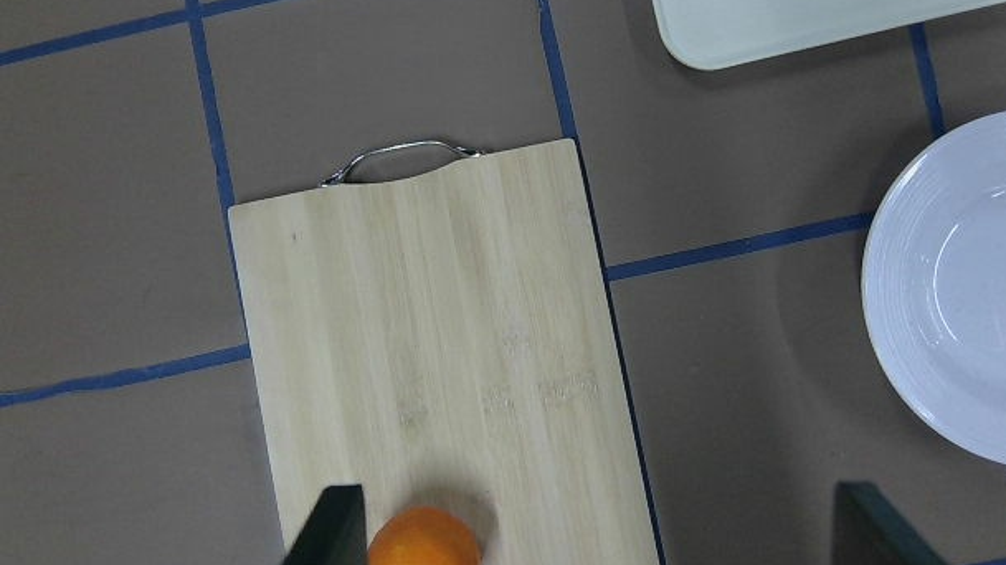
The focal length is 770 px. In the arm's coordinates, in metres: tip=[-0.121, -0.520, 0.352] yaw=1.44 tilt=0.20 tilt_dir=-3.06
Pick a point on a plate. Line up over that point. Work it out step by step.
Plate: at (960, 263)
Where the gripper would land: (580, 359)
Gap right in the picture ≈ 0.248 m
Gap up in the picture ≈ 0.057 m
Picture right, in the arm's axes = (cos(yaw), sin(yaw)) = (cos(1.44), sin(1.44)) = (0.130, 0.991)
Picture up, in the arm's axes = (-sin(yaw), cos(yaw)) = (-0.991, 0.130)
Move = gap right * picture right + gap up * picture up = 0.248 * (0.130, 0.991) + 0.057 * (-0.991, 0.130) = (-0.024, 0.253) m
New position = tip + move = (-0.121, -0.520) + (-0.024, 0.253) = (-0.145, -0.267) m
Distance to move = sqrt((-0.024)^2 + 0.253^2) = 0.254 m
Lined up before moving (within 0.02 m)? 0.254 >= 0.02, so no
